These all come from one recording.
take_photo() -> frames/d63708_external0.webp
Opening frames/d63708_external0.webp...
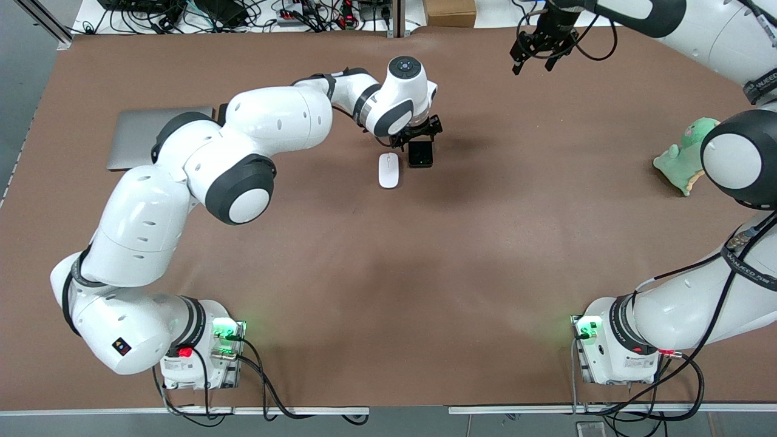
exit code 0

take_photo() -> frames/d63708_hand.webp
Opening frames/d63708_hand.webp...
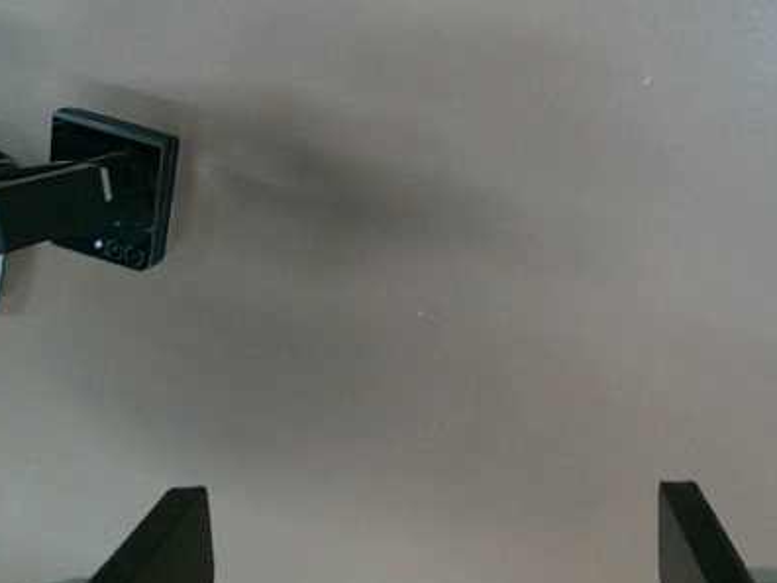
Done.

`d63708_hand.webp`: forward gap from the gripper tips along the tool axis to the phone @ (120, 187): 11.0 inches
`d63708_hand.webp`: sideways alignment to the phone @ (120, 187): 7.7 inches left
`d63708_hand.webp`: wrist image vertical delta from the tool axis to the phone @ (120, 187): 1.9 inches up
